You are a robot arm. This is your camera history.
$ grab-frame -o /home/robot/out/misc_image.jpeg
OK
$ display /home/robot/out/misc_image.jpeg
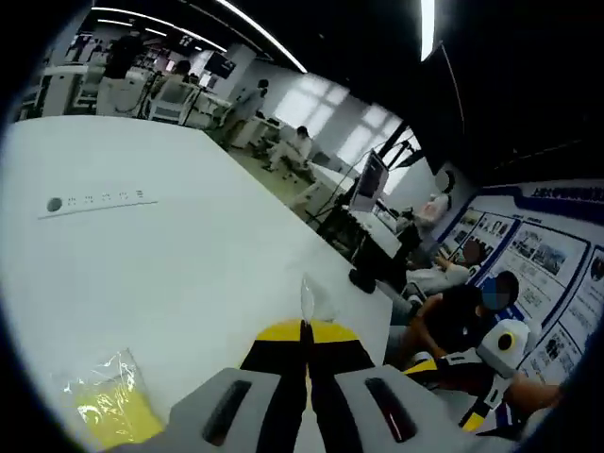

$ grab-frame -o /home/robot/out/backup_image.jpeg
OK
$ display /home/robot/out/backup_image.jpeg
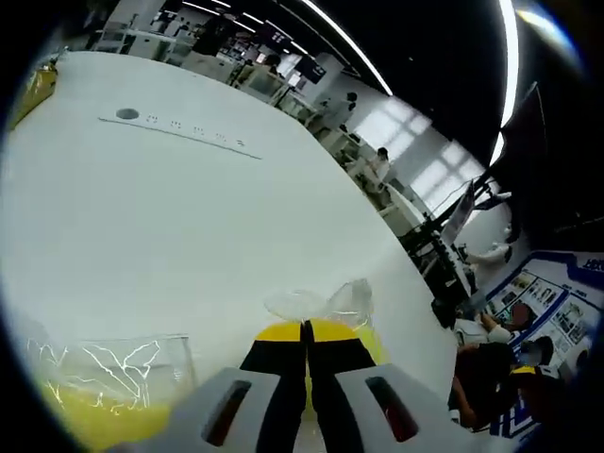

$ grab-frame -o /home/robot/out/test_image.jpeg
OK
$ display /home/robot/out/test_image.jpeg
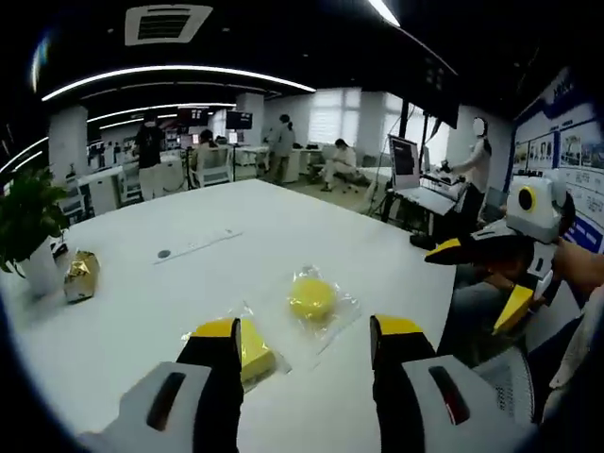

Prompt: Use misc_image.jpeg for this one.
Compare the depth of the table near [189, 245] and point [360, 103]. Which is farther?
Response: point [360, 103]

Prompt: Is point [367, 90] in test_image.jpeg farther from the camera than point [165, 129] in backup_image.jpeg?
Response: Yes.

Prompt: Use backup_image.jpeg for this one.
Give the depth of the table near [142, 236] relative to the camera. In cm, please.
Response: 12

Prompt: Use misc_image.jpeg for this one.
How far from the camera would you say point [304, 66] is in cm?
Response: 417

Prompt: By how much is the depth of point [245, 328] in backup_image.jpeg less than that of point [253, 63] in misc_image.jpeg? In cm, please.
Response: 460

